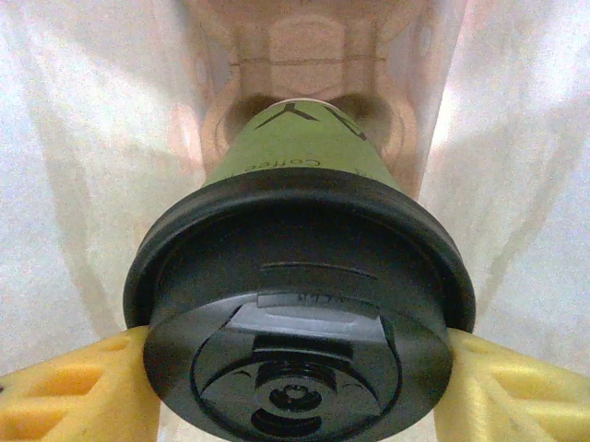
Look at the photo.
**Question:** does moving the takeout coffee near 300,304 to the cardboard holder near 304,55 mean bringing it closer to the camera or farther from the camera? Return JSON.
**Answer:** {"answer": "farther"}

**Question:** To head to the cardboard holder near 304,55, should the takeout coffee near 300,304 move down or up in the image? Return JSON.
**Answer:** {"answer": "up"}

